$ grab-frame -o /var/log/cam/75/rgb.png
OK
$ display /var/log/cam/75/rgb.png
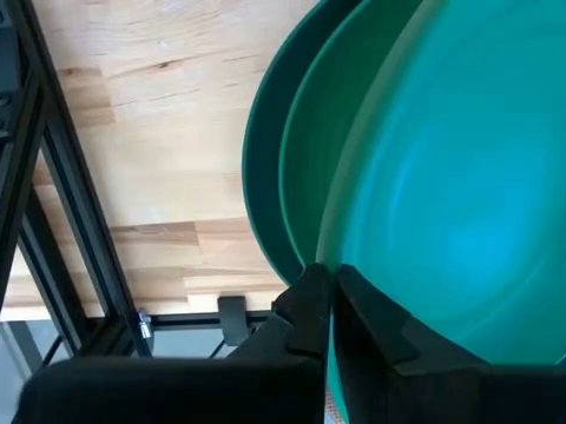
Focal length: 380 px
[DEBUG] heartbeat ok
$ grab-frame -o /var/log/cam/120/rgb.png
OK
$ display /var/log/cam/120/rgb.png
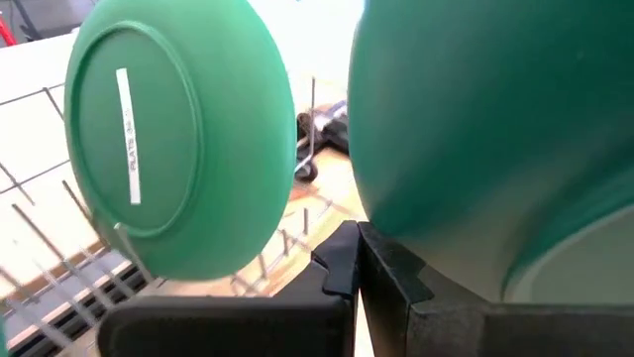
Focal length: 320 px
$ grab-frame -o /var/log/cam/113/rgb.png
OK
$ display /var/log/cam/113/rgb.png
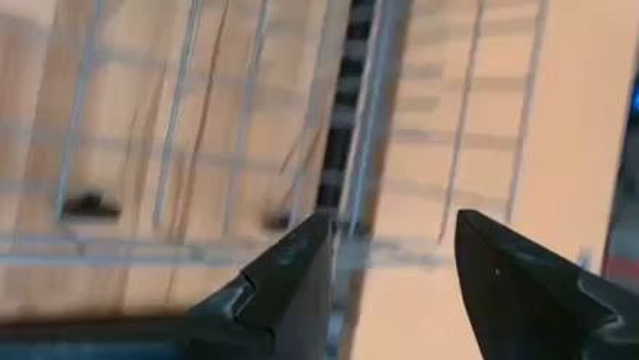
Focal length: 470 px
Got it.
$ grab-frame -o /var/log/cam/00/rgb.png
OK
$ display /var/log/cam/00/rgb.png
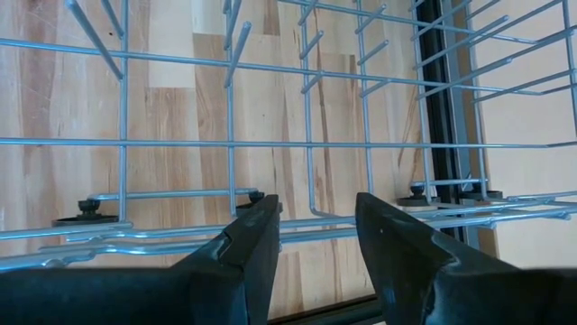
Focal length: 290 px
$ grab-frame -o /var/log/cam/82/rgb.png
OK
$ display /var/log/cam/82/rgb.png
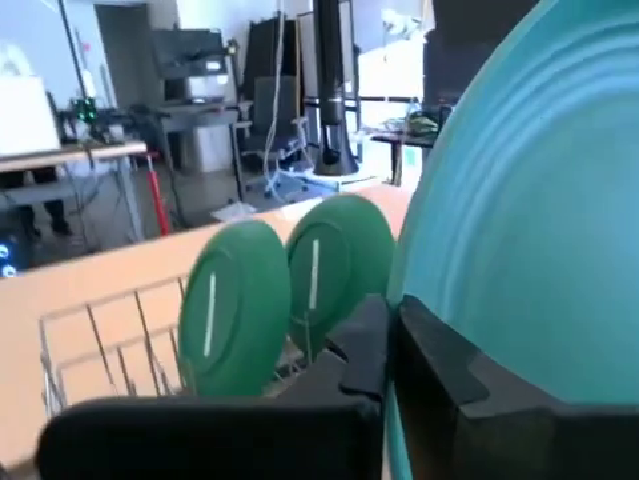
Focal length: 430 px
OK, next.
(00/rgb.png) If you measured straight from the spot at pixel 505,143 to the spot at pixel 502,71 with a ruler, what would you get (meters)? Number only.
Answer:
0.10
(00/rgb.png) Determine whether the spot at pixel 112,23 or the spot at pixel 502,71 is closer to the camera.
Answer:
spot at pixel 112,23
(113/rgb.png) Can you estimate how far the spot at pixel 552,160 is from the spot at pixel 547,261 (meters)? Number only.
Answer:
0.84
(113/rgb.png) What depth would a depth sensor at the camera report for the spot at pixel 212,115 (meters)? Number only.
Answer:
0.44
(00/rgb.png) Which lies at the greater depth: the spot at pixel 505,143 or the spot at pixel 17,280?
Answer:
spot at pixel 505,143
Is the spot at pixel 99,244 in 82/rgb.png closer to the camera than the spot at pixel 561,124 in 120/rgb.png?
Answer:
No.
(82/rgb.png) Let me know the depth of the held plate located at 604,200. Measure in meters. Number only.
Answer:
0.14
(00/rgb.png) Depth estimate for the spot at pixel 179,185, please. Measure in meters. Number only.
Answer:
0.26
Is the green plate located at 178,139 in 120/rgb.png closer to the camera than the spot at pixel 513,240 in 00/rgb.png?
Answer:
Yes.
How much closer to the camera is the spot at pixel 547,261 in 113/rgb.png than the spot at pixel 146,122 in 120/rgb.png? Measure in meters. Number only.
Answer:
0.13
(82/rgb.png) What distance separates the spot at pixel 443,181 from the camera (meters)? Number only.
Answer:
0.12
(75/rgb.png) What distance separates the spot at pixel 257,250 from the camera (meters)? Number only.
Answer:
0.33
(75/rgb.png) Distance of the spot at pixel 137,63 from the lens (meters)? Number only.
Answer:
0.27
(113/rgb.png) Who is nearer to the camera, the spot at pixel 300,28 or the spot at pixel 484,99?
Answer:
spot at pixel 300,28
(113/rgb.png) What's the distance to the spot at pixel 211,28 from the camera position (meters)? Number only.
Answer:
0.43
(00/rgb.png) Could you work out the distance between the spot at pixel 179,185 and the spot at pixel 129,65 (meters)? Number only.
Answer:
0.11
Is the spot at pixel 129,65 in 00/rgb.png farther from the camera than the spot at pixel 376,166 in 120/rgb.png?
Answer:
Yes.
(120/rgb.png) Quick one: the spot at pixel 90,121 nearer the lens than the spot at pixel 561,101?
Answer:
No.
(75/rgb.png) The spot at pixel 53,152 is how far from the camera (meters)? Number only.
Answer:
0.29
